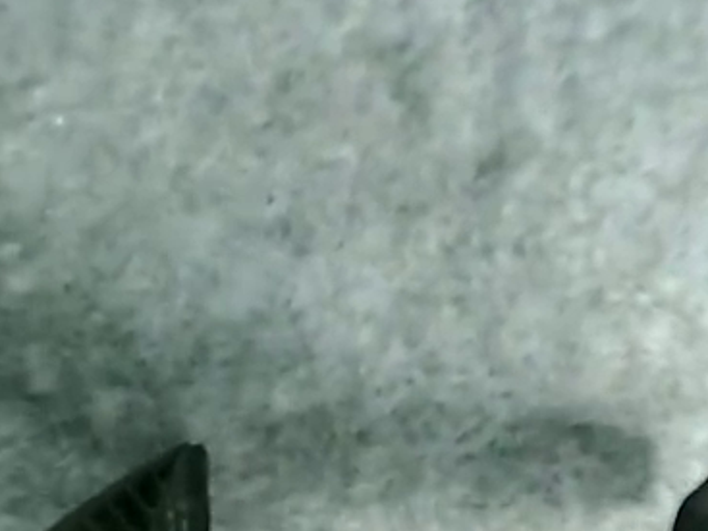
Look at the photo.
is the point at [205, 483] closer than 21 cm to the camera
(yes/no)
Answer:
Yes.
